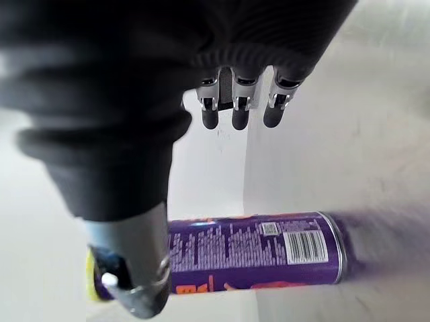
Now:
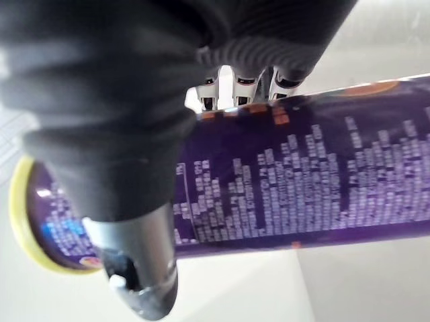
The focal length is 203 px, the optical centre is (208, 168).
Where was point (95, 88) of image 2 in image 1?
on the gripper
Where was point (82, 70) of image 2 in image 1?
on the gripper
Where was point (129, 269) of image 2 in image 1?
on the gripper
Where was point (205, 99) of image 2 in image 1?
on the gripper
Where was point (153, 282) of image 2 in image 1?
on the gripper
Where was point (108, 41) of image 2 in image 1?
on the gripper
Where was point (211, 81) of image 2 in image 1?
on the gripper
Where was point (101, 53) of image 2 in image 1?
on the gripper
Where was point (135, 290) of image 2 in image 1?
on the gripper
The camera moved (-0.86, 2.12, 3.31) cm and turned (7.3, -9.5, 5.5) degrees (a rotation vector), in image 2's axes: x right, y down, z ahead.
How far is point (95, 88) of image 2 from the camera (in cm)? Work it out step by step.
In image 1: it moves with the camera, so can't triangulate
Depth by eye ≈ 4.2 cm
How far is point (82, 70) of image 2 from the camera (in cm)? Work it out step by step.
In image 1: it moves with the camera, so can't triangulate
Depth by eye ≈ 4.0 cm
